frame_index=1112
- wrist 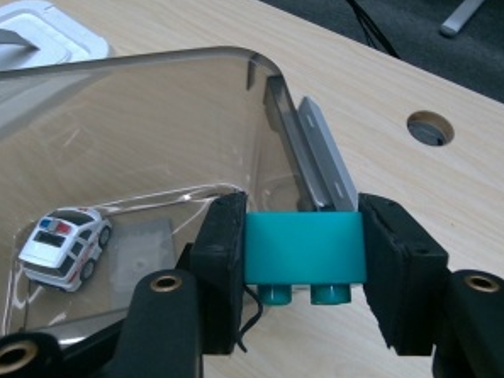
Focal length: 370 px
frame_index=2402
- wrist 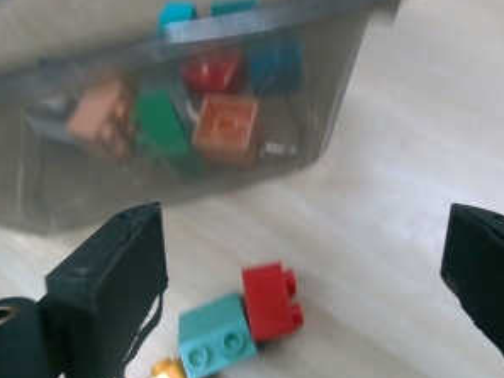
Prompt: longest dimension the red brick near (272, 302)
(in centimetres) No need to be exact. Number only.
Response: 3

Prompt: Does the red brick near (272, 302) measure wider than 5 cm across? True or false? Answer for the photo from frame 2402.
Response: False.

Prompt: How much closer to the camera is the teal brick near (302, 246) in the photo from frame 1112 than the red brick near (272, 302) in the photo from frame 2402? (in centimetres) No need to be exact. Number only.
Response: 7

